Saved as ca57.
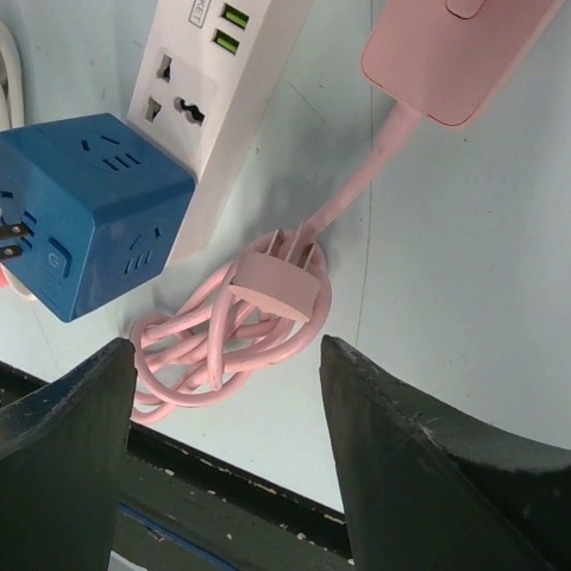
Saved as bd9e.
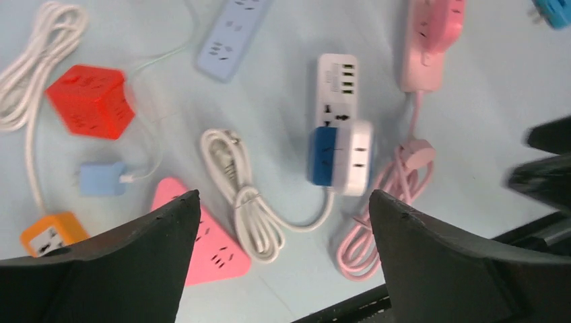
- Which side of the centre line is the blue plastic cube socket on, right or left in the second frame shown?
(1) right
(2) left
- (2) left
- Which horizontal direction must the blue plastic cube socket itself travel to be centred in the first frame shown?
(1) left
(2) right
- (2) right
